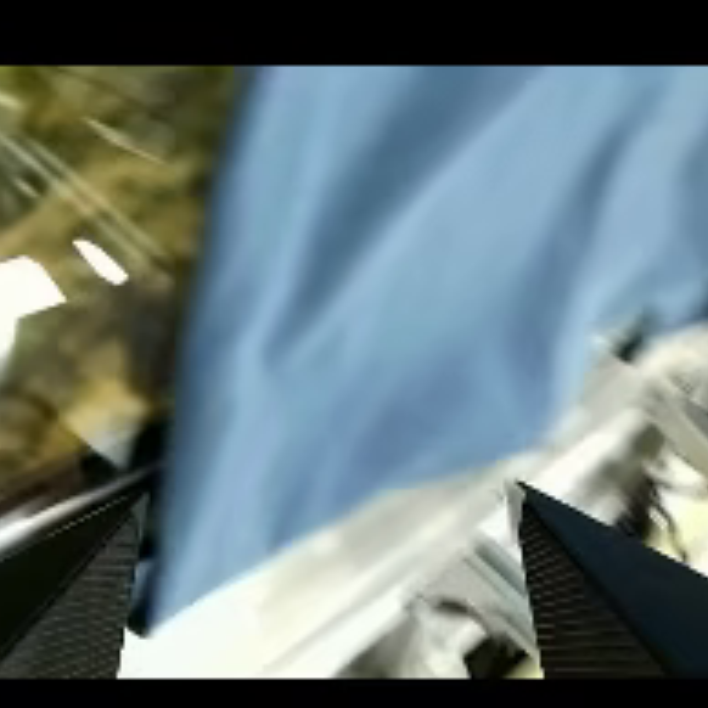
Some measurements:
<question>How far into the scene is the point at [505, 403], counting from the camera? (in inches)</question>
<answer>15.3 inches</answer>
<question>Is the distance from the camera to the point at [308, 472] greater than the distance to the point at [443, 447]? Return a boolean.</question>
<answer>false</answer>
<question>Of the two, the point at [166, 366] and the point at [483, 246], which one is farther back?</question>
<answer>the point at [483, 246]</answer>
<question>Quick check: how far is the point at [443, 447] from the point at [505, 403]? (in inches)</question>
<answer>1.3 inches</answer>
<question>Quick one: depth of the point at [589, 315]? (in inches)</question>
<answer>15.9 inches</answer>
<question>How far away from the viewer does the point at [217, 370] sit? (in inches)</question>
<answer>9.6 inches</answer>
